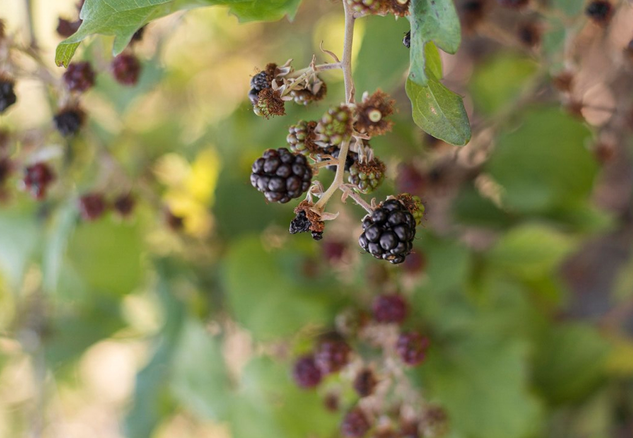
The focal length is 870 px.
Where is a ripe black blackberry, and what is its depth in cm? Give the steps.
Pixel: (388, 231)
Opposite edges: (383, 259), (396, 199)
Apparent size = √((396 − 383)² + (259 − 199)²) = 61 px
True size ≈ 1.6 cm
Depth = focal length × true size / apparent size = 870 × 1.6 / 61 = 22.8 cm
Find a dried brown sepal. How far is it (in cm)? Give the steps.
Pixel: (375, 114)
Opposite edges: (366, 134), (384, 92)
Apparent size = √((384 − 366)² + (134 − 92)²) = 46 px
True size ≈ 1.2 cm
Depth = focal length × true size / apparent size = 870 × 1.2 / 46 = 22.7 cm
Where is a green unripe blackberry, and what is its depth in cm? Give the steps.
Pixel: (335, 124)
Opposite edges: (323, 141), (348, 107)
Apparent size = √((348 − 323)² + (141 − 107)²) = 42 px
True size ≈ 1.1 cm
Depth = focal length × true size / apparent size = 870 × 1.1 / 42 = 22.8 cm
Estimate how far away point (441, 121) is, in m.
0.228
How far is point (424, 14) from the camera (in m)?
0.222
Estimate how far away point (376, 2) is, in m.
0.225
